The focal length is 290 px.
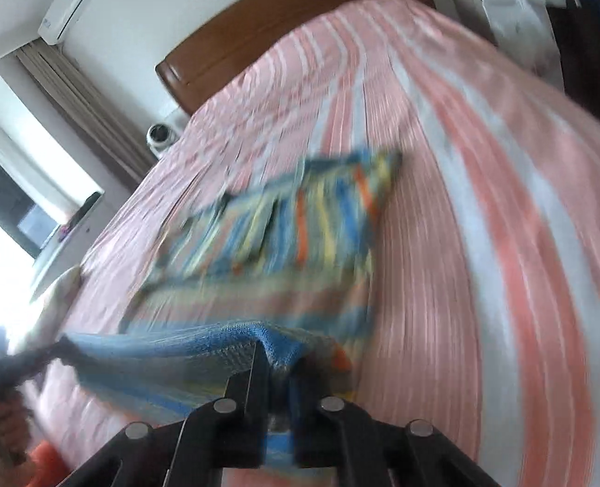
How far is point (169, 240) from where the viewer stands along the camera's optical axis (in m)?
0.477

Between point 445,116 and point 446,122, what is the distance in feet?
0.051

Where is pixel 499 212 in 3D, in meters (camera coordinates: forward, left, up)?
(0.192, -0.162, 0.029)

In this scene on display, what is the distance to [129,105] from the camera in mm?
1994

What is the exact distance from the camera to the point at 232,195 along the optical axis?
1.532 feet

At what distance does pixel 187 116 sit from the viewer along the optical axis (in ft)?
6.703

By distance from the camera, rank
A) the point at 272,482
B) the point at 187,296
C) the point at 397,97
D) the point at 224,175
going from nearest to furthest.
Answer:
the point at 272,482, the point at 187,296, the point at 397,97, the point at 224,175

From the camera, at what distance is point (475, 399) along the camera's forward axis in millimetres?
121

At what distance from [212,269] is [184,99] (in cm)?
192.6

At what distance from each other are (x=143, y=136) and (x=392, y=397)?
9.095 feet

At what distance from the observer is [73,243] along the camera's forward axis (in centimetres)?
176.2

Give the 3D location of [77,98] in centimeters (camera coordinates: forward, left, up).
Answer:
(167.3, 182.3, 132.1)

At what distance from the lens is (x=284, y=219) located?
33.1 cm

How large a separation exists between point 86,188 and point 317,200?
2.670m

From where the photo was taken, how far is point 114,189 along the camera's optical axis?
214.2 cm

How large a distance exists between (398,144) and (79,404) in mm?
567

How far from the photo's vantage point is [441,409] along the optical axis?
12.8 centimetres

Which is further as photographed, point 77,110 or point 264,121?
point 77,110

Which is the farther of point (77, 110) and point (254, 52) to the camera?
point (77, 110)

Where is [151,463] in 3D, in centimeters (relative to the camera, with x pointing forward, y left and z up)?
(4.8, 3.6, -5.3)

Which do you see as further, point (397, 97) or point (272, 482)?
point (397, 97)

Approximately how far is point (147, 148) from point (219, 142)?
6.262 ft

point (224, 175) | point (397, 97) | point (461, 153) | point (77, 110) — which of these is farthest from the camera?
point (77, 110)
